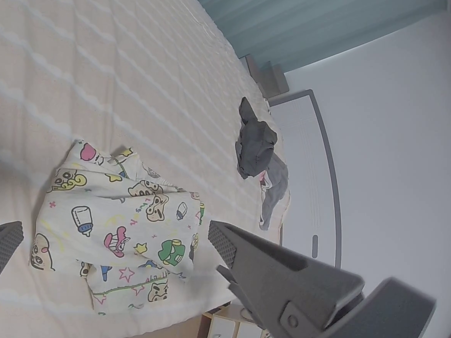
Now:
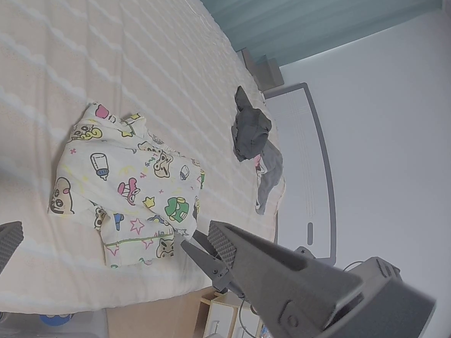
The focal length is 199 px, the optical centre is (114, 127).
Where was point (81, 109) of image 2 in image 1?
[65, 149]
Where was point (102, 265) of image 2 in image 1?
[90, 310]
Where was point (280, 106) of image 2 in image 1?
[286, 113]
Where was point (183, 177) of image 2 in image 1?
[180, 216]
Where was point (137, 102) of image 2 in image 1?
[131, 132]
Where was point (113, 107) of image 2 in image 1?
[103, 141]
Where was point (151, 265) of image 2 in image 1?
[142, 308]
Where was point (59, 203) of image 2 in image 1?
[39, 260]
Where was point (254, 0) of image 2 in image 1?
[258, 5]
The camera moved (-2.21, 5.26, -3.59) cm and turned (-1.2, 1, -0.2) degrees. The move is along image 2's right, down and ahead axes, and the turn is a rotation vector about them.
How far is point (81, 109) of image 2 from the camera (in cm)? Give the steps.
In image 1: (65, 149)
Lens distortion: small
Without the rotation = (65, 149) rotated by (1.2, -1, 0.2) degrees = (61, 145)
Disparity in y = 145 - 109 = 36 px
Pixels from centre = 145 - 127 = 18 px
Depth = (focal length · move down - pixels from centre · move ahead) / disparity = (199 · 5.26 - 18 · (-3.59)) / 36 = (1046.74 - (-64.62)) / 36 = 1111.36 / 36 = 30.9 cm
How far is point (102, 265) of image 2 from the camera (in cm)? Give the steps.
In image 1: (90, 310)
Lens distortion: too large to triangulate
Depth by eye ≈ 26.9 cm
